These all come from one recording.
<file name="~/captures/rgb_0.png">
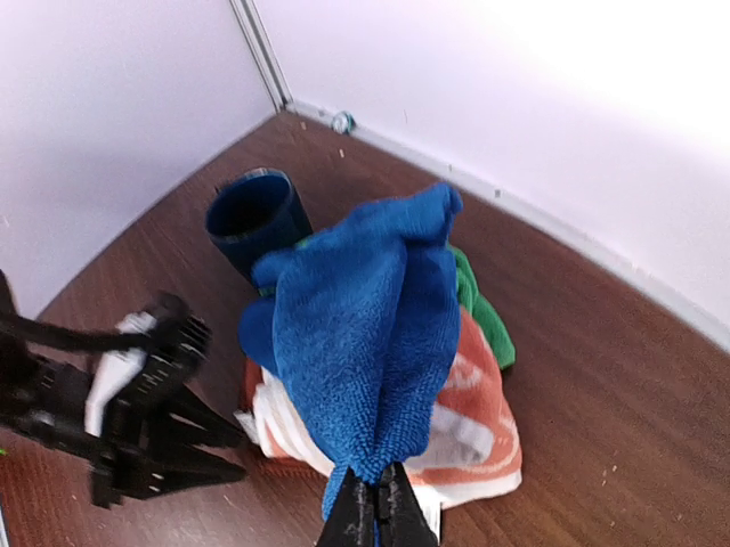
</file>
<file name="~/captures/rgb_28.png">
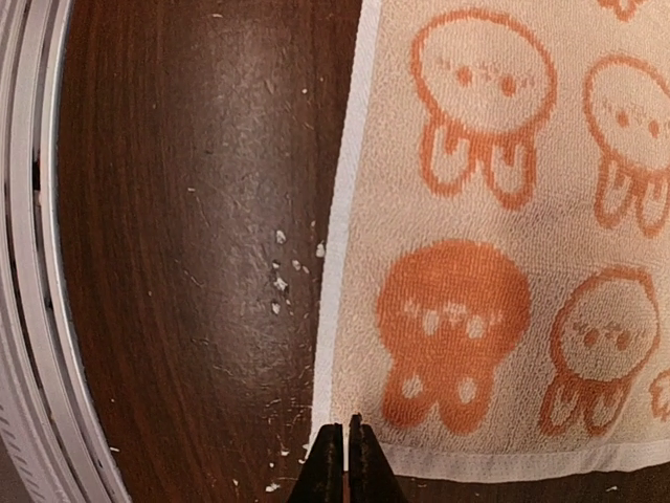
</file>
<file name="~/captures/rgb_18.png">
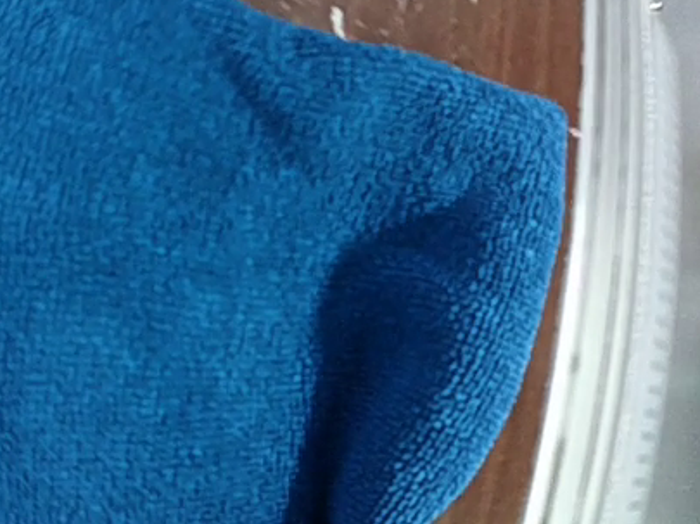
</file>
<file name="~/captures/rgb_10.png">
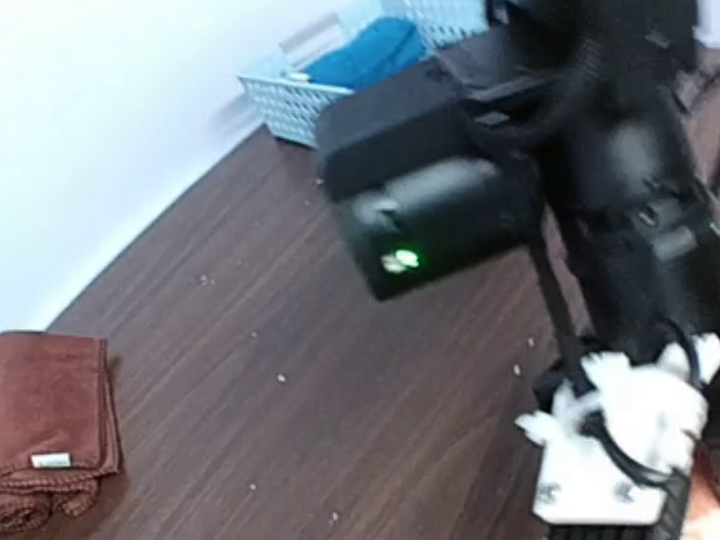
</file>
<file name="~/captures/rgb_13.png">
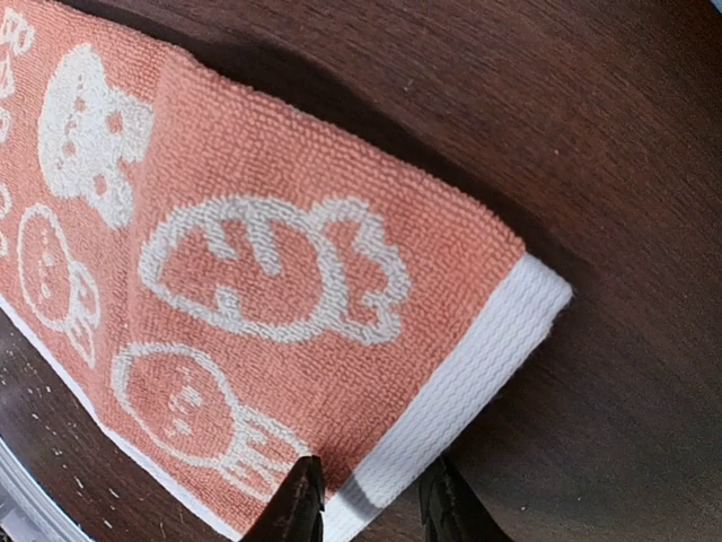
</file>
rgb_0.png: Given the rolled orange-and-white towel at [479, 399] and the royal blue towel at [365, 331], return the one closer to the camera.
The royal blue towel

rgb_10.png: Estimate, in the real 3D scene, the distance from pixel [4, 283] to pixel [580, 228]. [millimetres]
~544 mm

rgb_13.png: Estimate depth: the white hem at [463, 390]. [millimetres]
~77 mm

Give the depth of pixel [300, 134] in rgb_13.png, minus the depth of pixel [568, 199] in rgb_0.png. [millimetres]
-264 mm

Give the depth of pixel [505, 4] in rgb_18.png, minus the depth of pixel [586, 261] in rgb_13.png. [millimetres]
85 mm

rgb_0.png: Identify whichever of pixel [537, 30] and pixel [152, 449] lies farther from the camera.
Pixel [537, 30]

